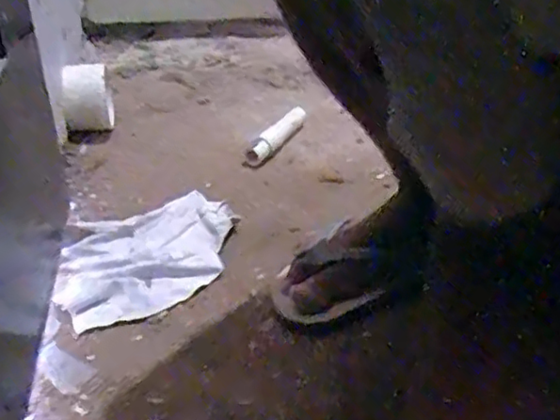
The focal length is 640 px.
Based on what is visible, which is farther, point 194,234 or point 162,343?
point 194,234

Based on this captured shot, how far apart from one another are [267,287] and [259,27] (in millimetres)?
680

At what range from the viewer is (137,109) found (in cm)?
97.2

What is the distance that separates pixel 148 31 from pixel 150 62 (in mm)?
154

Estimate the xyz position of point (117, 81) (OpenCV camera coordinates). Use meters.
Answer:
(-0.250, -0.197, 0.996)

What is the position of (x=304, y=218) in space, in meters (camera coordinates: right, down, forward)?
(0.029, 0.010, 0.773)

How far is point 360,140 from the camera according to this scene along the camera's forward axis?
0.924m

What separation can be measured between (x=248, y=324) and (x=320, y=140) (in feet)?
1.232

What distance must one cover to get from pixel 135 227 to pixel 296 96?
423 millimetres

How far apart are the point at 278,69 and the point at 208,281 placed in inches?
21.62

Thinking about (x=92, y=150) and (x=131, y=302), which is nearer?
(x=131, y=302)

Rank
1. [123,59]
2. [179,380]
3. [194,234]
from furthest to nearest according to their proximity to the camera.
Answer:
[123,59] → [194,234] → [179,380]

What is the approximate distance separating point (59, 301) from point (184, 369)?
0.492ft

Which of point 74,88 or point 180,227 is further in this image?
point 74,88

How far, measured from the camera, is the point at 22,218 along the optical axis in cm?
77.8

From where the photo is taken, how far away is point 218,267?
2.252 ft

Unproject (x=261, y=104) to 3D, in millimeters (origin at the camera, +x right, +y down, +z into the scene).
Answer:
(-30, -171, 1040)

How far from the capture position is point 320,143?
0.908m

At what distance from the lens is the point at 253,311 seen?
0.634 m

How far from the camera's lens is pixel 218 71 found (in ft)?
3.579

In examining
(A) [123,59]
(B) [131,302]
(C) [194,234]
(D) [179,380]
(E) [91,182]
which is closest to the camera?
(D) [179,380]

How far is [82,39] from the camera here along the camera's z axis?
1.114 meters

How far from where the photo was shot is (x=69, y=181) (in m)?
0.815
